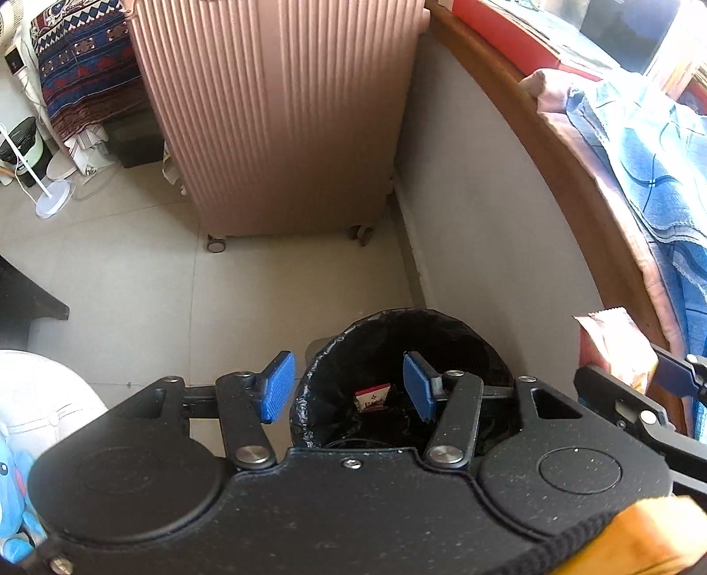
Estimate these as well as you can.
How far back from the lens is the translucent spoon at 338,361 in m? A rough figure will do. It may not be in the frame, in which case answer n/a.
n/a
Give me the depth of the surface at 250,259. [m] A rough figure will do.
0.90 meters.
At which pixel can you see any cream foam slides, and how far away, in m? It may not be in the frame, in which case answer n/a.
n/a
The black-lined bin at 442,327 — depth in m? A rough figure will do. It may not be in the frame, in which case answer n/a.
0.44 meters.
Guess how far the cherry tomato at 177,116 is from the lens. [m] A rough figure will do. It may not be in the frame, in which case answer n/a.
n/a
